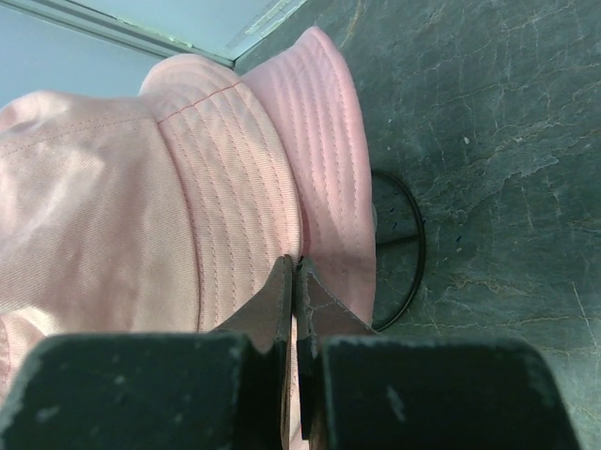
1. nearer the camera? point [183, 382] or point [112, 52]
point [183, 382]
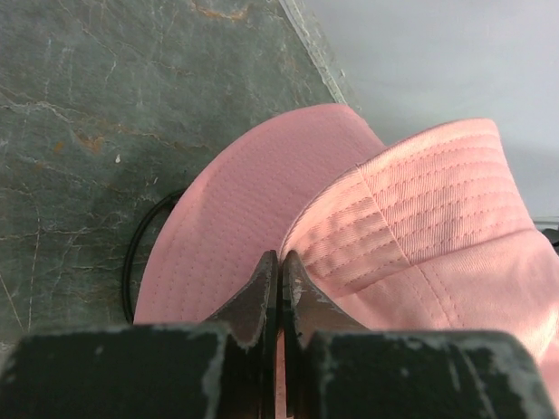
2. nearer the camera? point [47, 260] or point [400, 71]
point [47, 260]
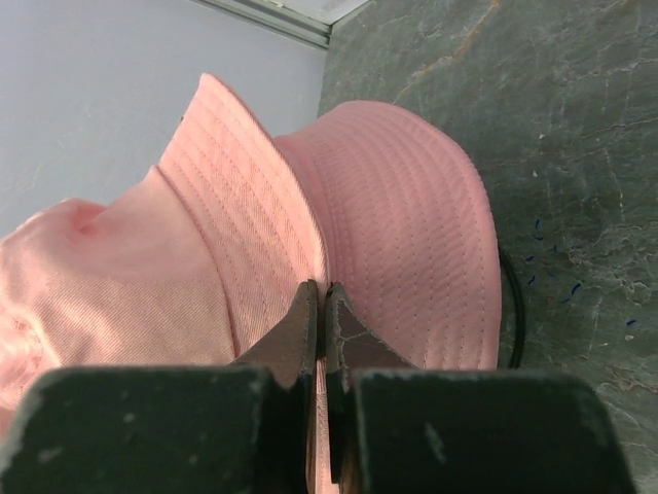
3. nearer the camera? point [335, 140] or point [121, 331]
point [121, 331]
